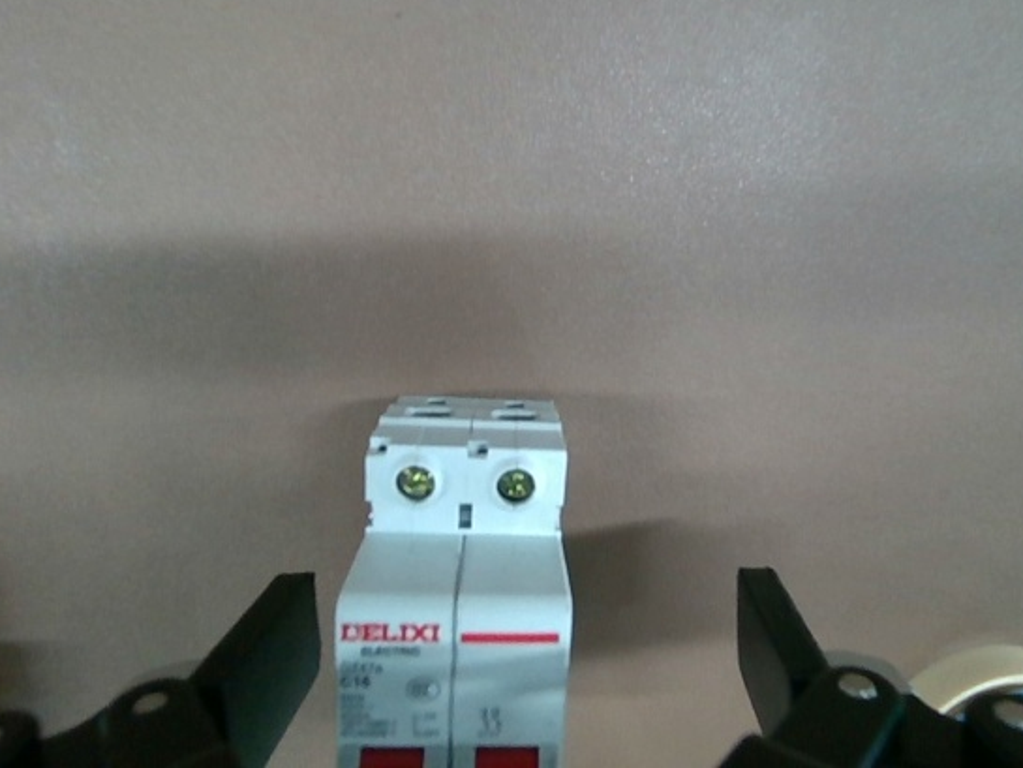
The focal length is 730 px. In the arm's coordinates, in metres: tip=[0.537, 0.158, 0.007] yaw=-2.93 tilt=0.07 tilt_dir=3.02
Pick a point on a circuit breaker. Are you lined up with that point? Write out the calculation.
Circuit breaker: pixel (462, 588)
Going straight down, the gripper lands at: (527, 584)
Gap right in the picture ≈ -0.010 m
Gap up in the picture ≈ 0.025 m
Picture right, in the arm's axes = (cos(yaw), sin(yaw)) = (cos(-2.93), sin(-2.93)) = (-0.978, -0.210)
Picture up, in the arm's axes = (-sin(yaw), cos(yaw)) = (0.210, -0.978)
Move = gap right * picture right + gap up * picture up = -0.010 * (-0.978, -0.210) + 0.025 * (0.210, -0.978) = (0.015, -0.022) m
New position = tip + move = (0.537, 0.158) + (0.015, -0.022) = (0.552, 0.136) m
Distance to move = sqrt(0.015^2 + (-0.022)^2) = 0.027 m
Lined up (within 0.02 m)? 0.027 >= 0.02, so no
